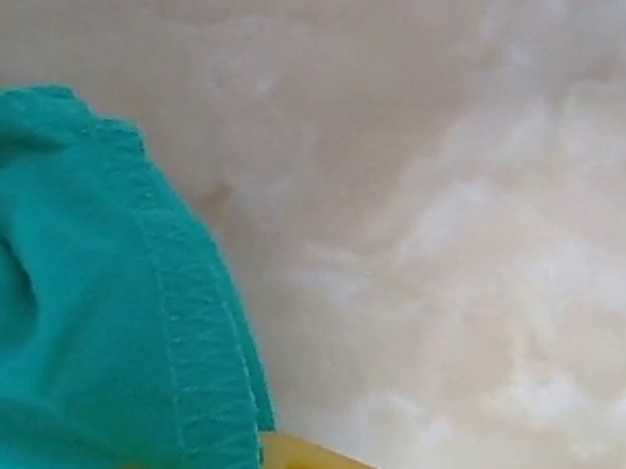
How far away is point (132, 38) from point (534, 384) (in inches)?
5.29

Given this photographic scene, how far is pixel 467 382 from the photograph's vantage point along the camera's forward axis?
213 millimetres

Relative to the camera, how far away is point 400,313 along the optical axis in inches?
8.36

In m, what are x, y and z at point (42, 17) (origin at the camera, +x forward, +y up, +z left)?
(0.208, 0.057, 0.071)

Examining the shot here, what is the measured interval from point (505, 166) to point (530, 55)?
3.0 centimetres

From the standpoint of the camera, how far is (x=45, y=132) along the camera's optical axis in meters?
0.190

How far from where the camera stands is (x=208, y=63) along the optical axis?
0.210 metres

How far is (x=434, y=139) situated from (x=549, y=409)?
7.3 centimetres

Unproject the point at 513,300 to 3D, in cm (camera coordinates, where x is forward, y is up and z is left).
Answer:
(21.4, -1.6, -5.0)

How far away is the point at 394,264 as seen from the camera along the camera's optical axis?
21.2 cm

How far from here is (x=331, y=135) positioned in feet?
0.696

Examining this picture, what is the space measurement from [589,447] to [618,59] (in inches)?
3.85

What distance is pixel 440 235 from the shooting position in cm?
21.3

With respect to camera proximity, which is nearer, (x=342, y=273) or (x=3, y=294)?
(x=3, y=294)

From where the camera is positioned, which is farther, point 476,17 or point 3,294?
point 476,17

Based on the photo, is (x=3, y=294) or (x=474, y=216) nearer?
(x=3, y=294)

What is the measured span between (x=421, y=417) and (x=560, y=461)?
3.5 cm

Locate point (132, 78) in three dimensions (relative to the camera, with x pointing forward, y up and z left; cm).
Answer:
(20.9, 4.1, 4.7)

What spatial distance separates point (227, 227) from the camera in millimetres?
210

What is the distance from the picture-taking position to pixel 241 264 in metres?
0.210

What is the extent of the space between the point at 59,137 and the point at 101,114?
0.020 meters
